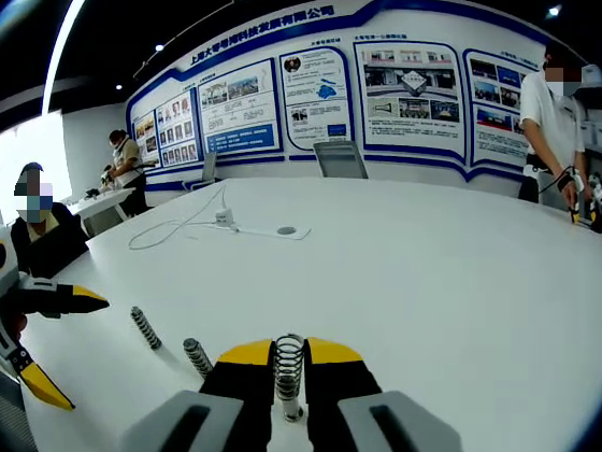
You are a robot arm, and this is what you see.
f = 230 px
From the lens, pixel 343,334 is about 21.8 cm away.
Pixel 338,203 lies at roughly 64.5 cm from the camera.
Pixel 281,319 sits 24.7 cm from the camera.
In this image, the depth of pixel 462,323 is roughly 19.7 cm.
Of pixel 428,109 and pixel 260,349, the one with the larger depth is pixel 428,109.
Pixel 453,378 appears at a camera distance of 13.9 cm.
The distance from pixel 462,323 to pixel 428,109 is 200.6 cm.
